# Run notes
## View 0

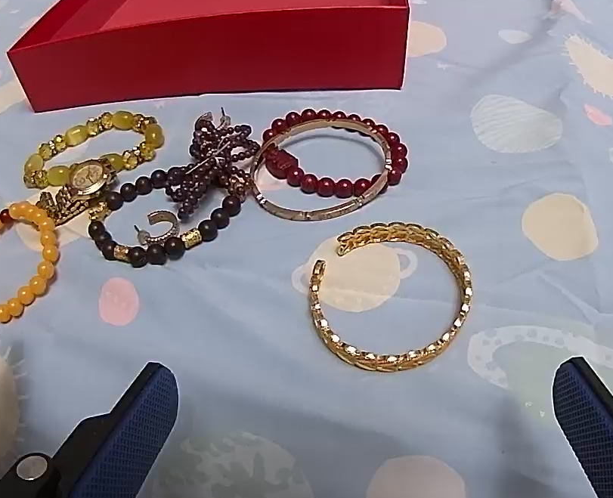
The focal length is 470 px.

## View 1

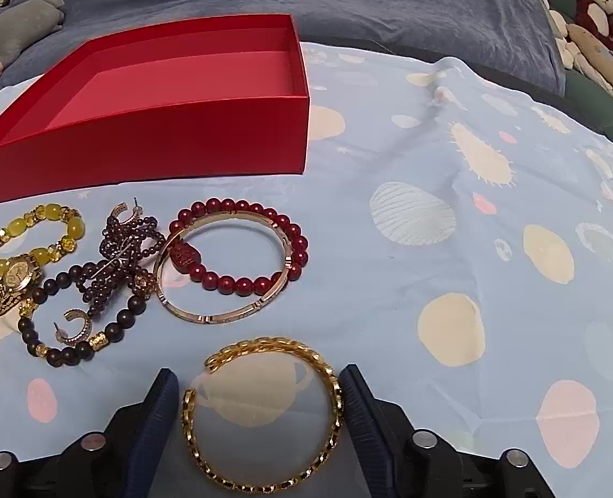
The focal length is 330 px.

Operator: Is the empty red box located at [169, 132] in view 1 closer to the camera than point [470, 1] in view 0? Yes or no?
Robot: Yes.
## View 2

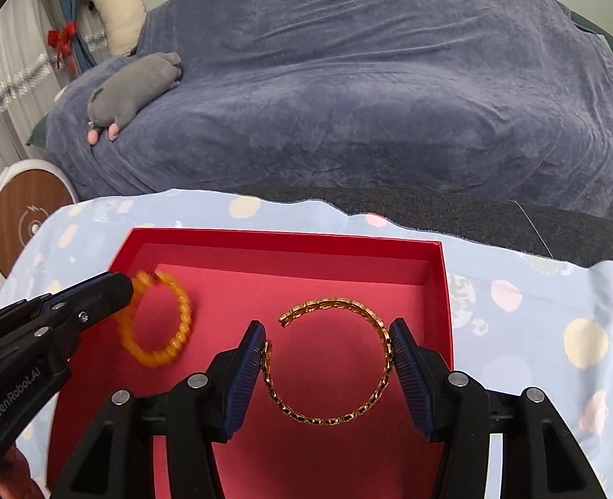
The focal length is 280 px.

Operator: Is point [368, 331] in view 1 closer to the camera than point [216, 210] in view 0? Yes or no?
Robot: Yes.
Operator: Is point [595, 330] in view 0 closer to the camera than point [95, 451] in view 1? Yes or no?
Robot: No.
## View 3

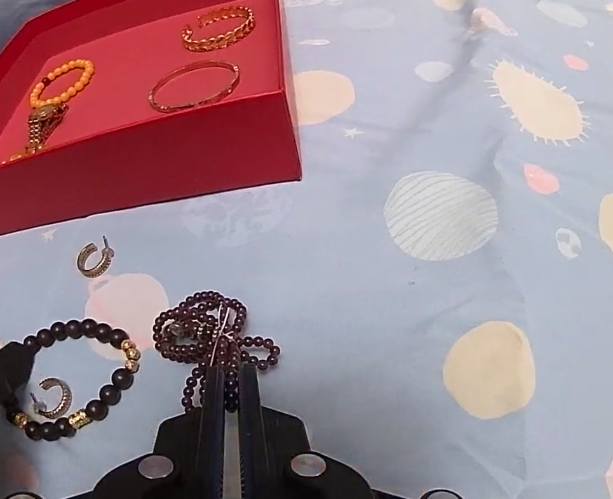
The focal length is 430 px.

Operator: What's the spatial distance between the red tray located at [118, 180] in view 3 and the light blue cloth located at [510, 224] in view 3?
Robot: 174 mm.
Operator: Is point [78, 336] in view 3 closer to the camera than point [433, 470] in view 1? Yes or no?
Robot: No.
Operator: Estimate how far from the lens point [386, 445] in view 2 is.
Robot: 124 mm.
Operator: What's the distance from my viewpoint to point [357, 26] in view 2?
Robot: 707 mm.
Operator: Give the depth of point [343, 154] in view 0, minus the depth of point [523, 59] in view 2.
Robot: -343 mm.
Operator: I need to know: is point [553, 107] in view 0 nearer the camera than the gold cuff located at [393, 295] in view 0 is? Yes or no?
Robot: No.
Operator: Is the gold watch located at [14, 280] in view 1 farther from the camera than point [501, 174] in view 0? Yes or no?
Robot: No.
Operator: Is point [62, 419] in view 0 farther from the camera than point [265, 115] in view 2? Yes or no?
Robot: No.
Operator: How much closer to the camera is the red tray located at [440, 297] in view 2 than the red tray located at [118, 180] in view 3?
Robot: 49 mm.
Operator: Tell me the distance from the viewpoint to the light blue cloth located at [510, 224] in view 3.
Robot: 166 mm.
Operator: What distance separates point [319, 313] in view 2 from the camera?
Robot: 187 mm.
